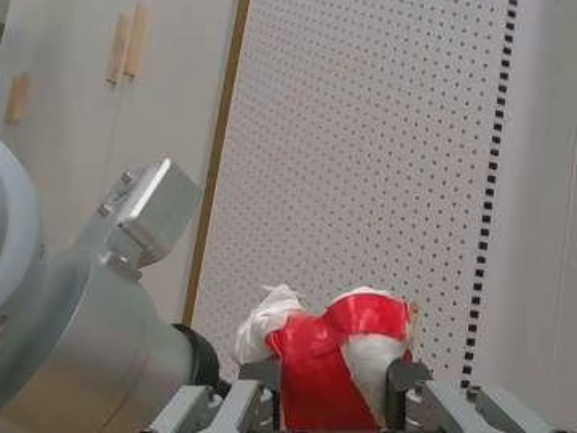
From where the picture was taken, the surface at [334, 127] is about 83 cm away.
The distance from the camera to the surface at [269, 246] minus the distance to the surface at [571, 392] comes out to 19 cm.
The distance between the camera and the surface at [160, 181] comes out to 27 cm.
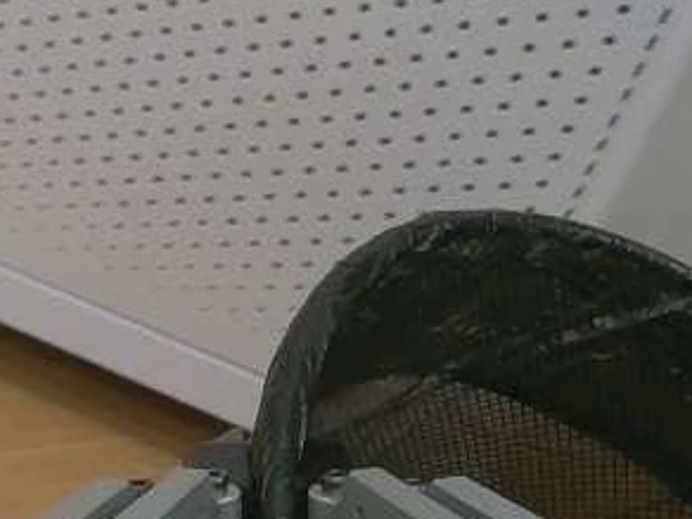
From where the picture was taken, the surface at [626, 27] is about 47 cm away.
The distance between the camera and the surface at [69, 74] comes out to 53 cm.
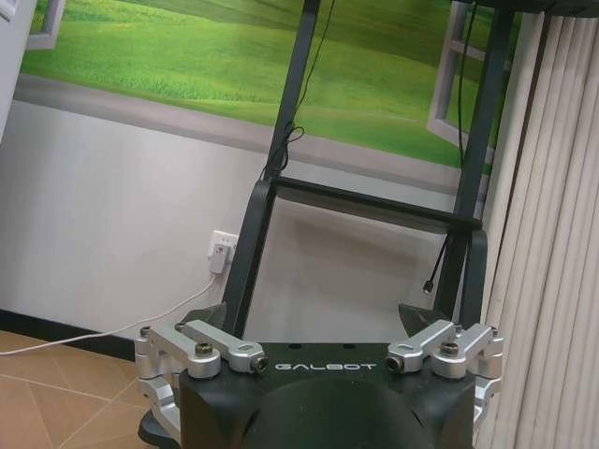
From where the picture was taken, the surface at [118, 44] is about 110 cm away.
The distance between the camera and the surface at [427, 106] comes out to 109 cm.
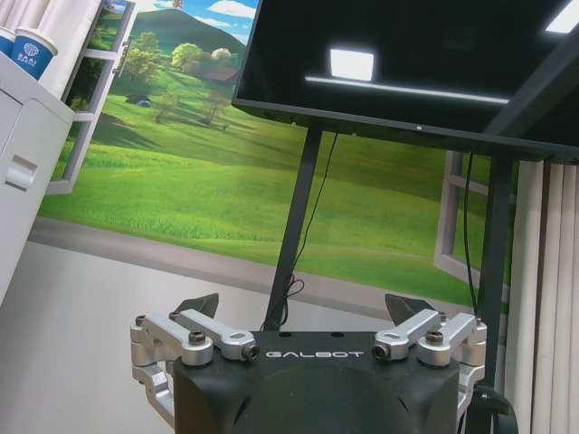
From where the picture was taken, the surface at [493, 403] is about 65 cm away.
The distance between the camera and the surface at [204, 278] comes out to 105 cm.
